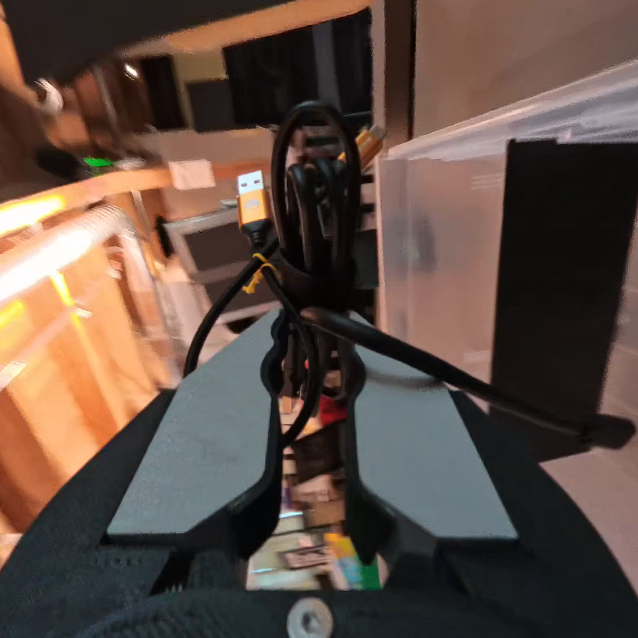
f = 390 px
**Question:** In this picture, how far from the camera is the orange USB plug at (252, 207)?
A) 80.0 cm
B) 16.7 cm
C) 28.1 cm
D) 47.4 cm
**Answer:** B

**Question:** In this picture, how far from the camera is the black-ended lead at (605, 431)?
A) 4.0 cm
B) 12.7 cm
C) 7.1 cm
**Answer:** B

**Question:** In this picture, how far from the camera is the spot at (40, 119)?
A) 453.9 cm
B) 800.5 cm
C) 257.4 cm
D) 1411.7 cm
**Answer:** A

